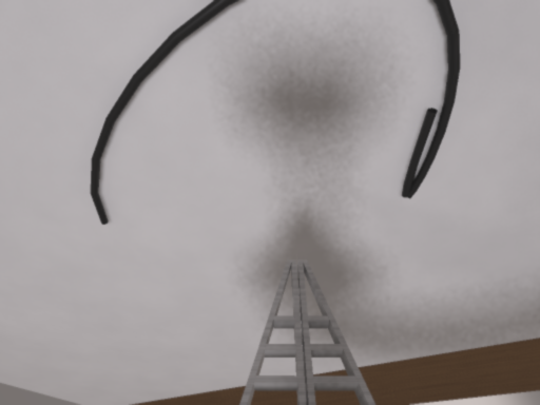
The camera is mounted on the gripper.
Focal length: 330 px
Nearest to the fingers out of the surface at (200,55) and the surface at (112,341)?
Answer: the surface at (200,55)
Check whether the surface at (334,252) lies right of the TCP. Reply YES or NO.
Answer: YES
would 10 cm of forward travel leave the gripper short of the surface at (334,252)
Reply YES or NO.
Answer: NO
